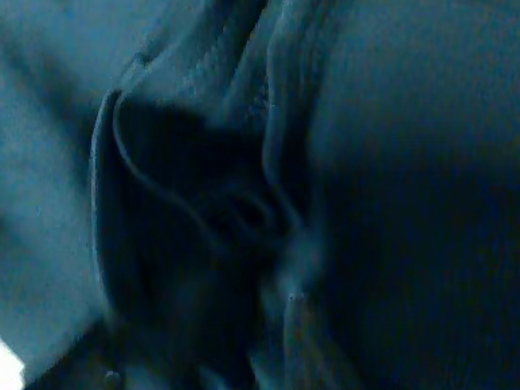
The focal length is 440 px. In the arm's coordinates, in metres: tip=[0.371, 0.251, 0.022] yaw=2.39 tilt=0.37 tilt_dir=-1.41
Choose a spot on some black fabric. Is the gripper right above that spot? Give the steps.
Black fabric: at (36, 132)
Where the gripper would land: (237, 282)
Gap right in the image ≈ -0.063 m
Gap up in the image ≈ 0.037 m
Image right, in the arm's axes = (cos(yaw), sin(yaw)) = (cos(2.39), sin(2.39)) = (-0.731, 0.683)
Image up, in the arm's axes = (-sin(yaw), cos(yaw)) = (-0.683, -0.731)
Move = gap right × image right + gap up × image up = -0.063 × (-0.731, 0.683) + 0.037 × (-0.683, -0.731) = (0.021, -0.070) m
Goal = tip + move = (0.371, 0.251) + (0.021, -0.070) = (0.392, 0.181) m
Distance to move = √(0.021² + (-0.070)²) = 0.073 m
Lined up (within 0.02 m)? 0.073 ≥ 0.02, so no
